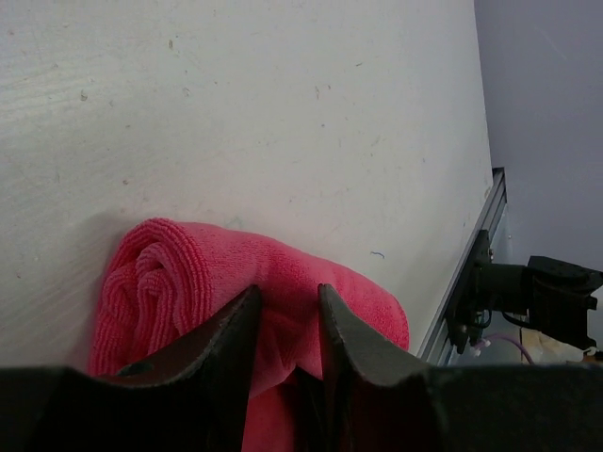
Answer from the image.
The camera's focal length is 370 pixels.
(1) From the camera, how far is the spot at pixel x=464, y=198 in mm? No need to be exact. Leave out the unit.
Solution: 495
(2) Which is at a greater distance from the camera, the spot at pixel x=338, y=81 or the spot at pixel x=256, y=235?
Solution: spot at pixel x=338, y=81
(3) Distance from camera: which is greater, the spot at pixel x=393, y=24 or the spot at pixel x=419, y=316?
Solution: spot at pixel x=419, y=316
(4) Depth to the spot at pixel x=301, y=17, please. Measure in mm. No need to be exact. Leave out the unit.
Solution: 214
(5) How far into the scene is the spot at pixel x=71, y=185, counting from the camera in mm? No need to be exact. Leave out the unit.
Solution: 119
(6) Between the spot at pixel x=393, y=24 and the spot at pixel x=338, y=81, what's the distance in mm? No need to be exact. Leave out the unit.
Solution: 115
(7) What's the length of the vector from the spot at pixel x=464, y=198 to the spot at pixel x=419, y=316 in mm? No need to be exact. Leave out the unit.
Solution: 207
